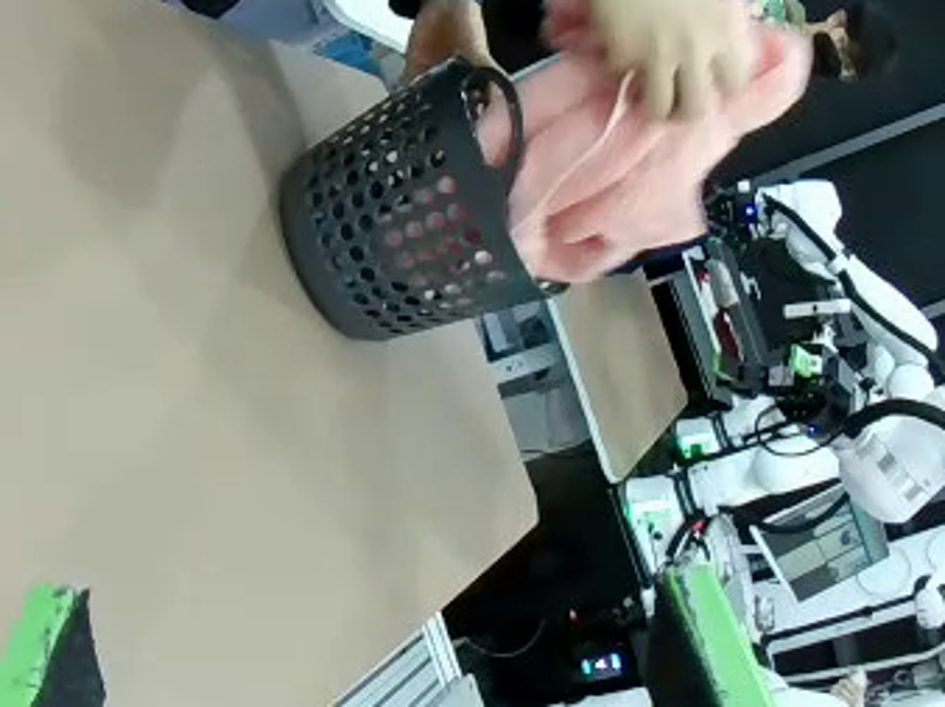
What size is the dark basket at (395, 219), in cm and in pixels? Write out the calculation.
Real size ~ 20.1 cm
Opposite edges: (385, 101), (440, 324)
Size in the image = sqrt((440 - 385)**2 + (324 - 101)**2) = 230 px
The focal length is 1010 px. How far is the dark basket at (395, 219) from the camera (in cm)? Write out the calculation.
Depth = focal length * real size / size in the image = 1010 * 20.1 / 230 = 88.3 cm
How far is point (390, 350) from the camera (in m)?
1.018
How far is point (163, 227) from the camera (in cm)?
74.0
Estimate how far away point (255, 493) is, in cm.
73.0
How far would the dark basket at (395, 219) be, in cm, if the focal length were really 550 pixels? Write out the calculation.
Depth = focal length * real size / size in the image = 550 * 20.1 / 230 = 48.1 cm
